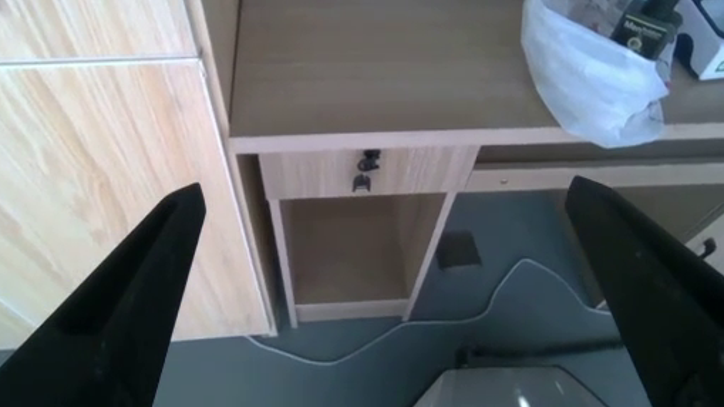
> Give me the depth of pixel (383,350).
Pixel (383,350) sits about 122.2 centimeters away.
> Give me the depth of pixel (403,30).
Pixel (403,30) sits about 69.0 centimeters away.
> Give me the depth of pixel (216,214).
Pixel (216,214) sits about 68.4 centimeters away.
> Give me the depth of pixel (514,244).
Pixel (514,244) sits about 139.1 centimeters away.
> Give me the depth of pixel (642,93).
Pixel (642,93) sits about 55.6 centimeters away.
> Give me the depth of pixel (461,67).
Pixel (461,67) sits about 65.5 centimeters away.
